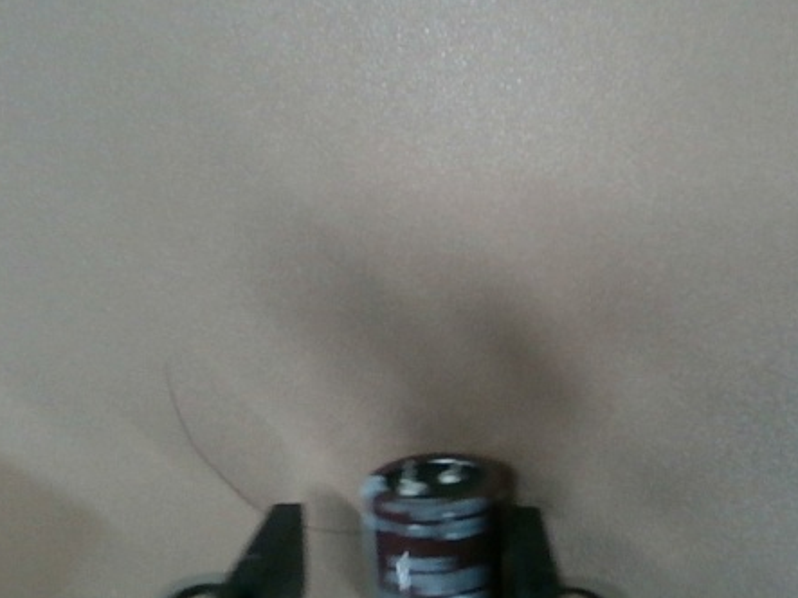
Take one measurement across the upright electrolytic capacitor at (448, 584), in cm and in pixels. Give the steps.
Real size ≈ 2.5 cm
Opposite edges: (377, 584), (501, 584)
Apparent size = 501 - 377 = 124 px
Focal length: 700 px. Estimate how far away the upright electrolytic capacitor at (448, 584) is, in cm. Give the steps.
Depth = focal length × real size / apparent size = 700 × 2.5 / 124 = 14.1 cm
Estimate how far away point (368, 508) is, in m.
0.145
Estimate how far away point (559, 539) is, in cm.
16.1
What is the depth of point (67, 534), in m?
0.181
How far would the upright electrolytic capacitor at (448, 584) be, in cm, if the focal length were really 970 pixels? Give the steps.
Depth = focal length × real size / apparent size = 970 × 2.5 / 124 = 19.6 cm
